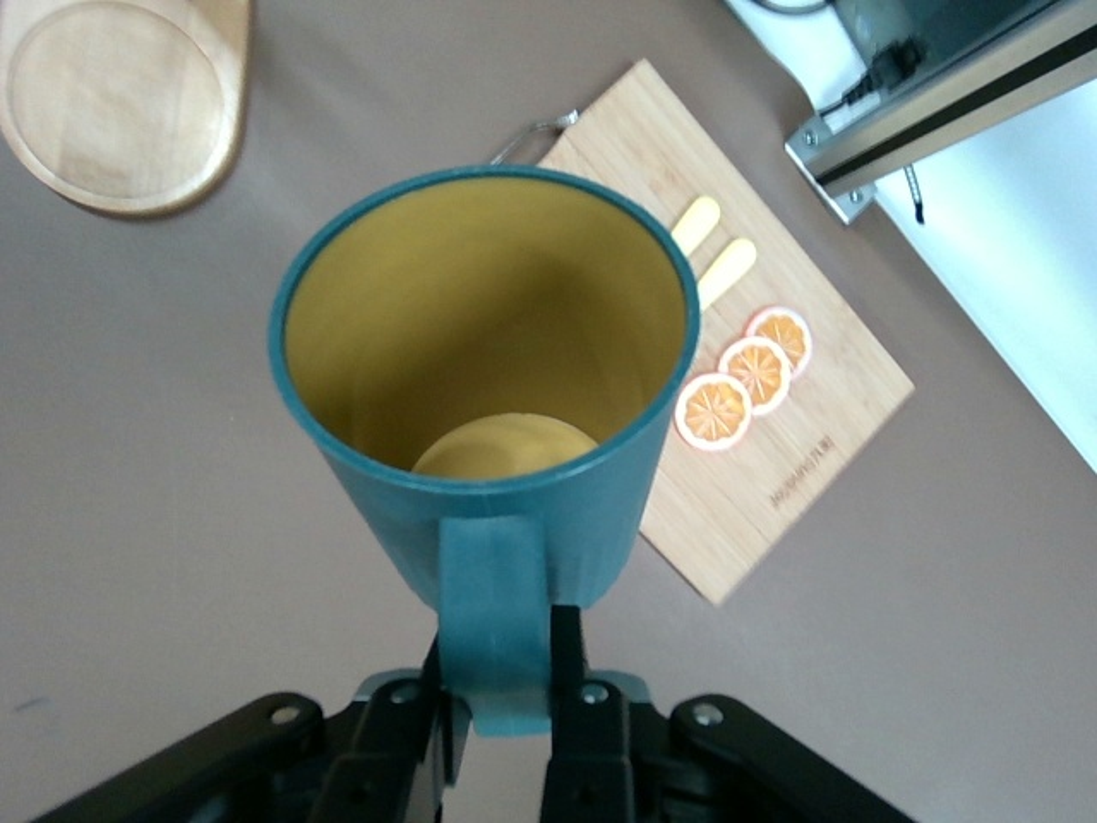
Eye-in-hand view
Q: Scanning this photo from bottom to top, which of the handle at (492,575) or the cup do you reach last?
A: the cup
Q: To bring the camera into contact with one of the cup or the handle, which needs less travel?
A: the handle
